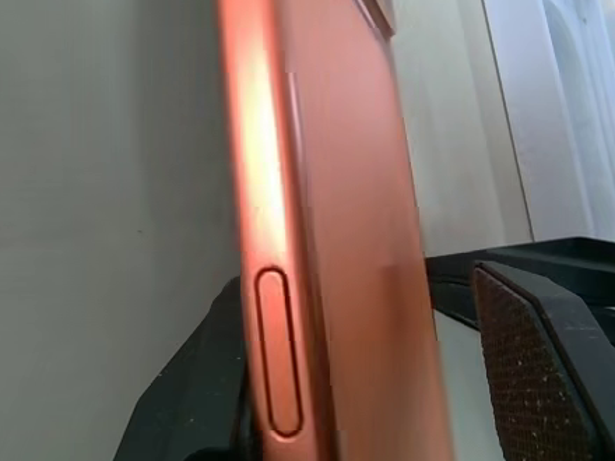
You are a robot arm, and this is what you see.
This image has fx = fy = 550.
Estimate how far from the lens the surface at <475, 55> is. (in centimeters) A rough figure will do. about 22cm
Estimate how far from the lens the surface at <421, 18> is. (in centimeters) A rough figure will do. about 19cm
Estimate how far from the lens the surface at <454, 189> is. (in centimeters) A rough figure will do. about 19cm
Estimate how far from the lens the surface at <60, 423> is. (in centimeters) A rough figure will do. about 8cm
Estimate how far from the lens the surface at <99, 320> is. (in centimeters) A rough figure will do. about 9cm
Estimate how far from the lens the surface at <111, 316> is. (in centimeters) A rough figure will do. about 9cm
